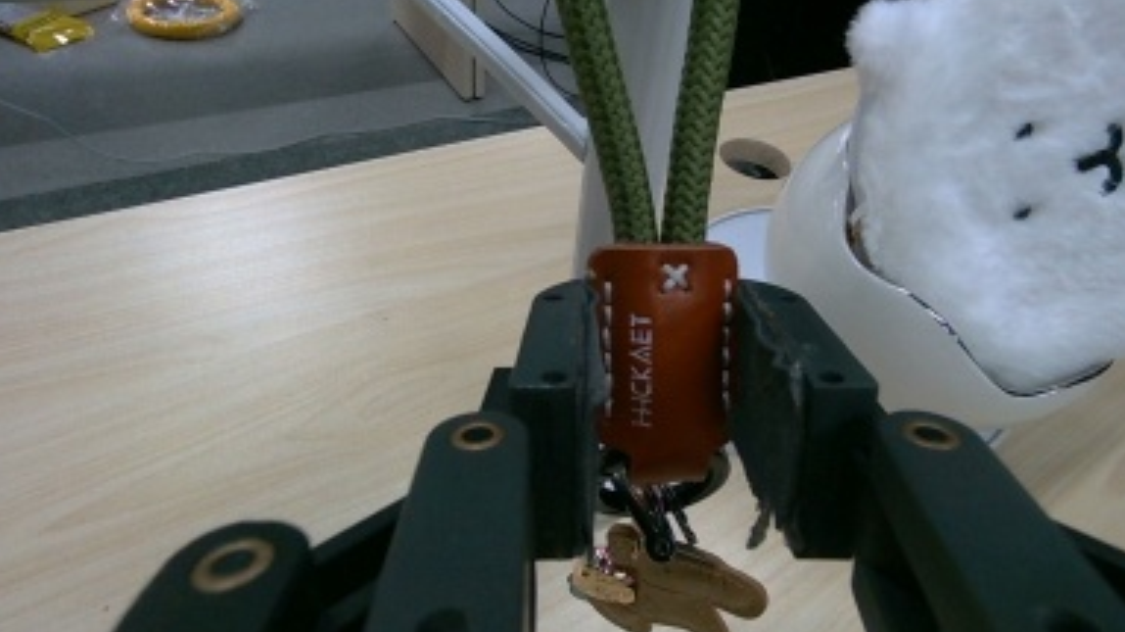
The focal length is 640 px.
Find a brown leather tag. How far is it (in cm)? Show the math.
Location: (662, 283)
Edge pixels: (662, 245), (662, 480)
Size in pixels = 480 − 245 = 235 px
Actual size ≈ 3.5 cm
Depth = focal length × actual size ÷ size in pixels = 640 × 3.5 ÷ 235 = 9.5 cm
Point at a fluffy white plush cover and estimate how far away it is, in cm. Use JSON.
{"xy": [1055, 60], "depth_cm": 19.4}
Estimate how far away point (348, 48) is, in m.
1.775
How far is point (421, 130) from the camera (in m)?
1.537
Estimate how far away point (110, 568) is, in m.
0.194
